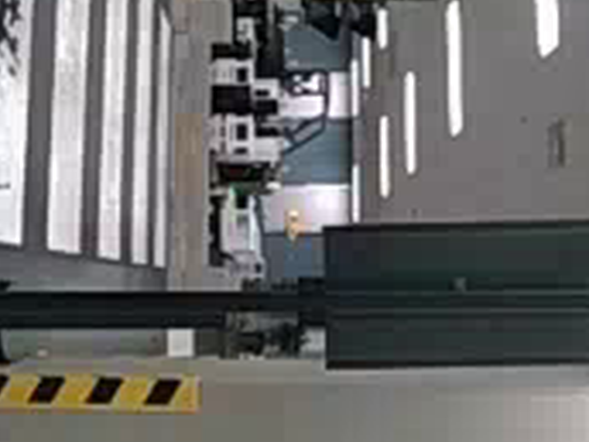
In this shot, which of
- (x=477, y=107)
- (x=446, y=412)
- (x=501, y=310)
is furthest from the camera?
(x=477, y=107)

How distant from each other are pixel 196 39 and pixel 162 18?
93.1cm

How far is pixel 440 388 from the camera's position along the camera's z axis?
2439 millimetres

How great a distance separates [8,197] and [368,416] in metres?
1.589

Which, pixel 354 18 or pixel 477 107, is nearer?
pixel 477 107

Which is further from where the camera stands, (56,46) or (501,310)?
(56,46)

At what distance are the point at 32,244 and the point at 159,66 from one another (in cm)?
330.2

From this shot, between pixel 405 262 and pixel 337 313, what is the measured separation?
21.1 cm

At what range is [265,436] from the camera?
2386mm

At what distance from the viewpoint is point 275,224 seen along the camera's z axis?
8751mm

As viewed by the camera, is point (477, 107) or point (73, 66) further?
point (477, 107)

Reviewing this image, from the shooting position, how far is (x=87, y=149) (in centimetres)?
397.5

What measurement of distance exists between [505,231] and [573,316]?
0.815 feet

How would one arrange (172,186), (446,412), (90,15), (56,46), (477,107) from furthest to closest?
(172,186) → (477,107) → (90,15) → (56,46) → (446,412)

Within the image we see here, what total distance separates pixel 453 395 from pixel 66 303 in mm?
1300

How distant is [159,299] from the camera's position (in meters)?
1.685

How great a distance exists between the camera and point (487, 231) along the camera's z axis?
1.828m

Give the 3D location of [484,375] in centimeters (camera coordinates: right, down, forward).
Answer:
(64.1, 52.2, 258.6)

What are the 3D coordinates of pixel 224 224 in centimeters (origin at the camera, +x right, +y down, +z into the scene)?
(-82.6, 3.4, 862.1)

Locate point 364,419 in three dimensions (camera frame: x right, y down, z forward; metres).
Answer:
(0.218, 0.627, 2.393)

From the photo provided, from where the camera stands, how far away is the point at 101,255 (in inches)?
169.70

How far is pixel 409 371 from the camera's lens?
2.619 meters

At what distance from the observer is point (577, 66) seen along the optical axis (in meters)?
4.218
